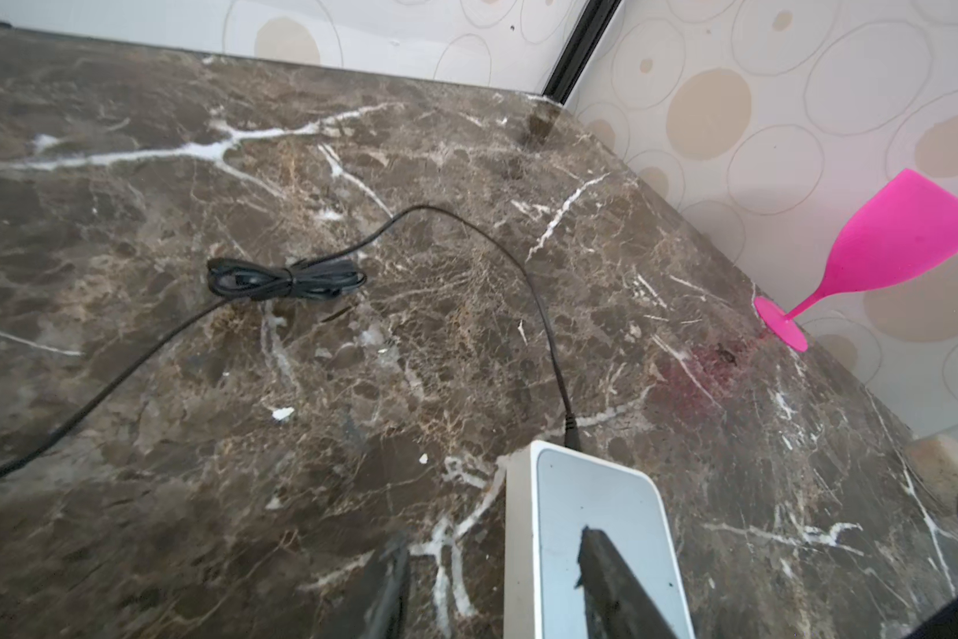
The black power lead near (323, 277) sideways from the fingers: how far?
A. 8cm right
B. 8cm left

B.

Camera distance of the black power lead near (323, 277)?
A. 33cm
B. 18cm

B.

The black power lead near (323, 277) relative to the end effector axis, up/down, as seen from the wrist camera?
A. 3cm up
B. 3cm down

A.

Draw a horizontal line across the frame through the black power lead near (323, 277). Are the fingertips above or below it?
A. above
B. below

B.

